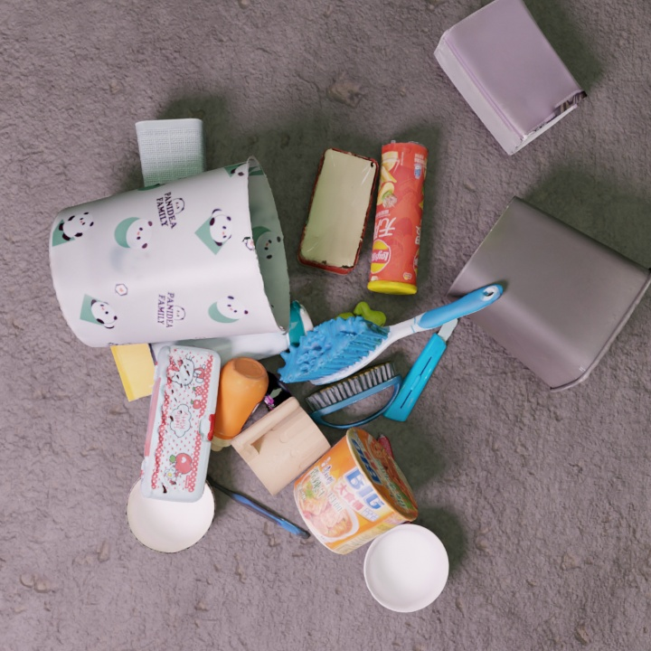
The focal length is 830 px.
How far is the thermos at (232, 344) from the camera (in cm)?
114.8
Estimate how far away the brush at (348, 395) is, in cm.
117.9
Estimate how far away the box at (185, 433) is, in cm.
107.0
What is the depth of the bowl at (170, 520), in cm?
112.4
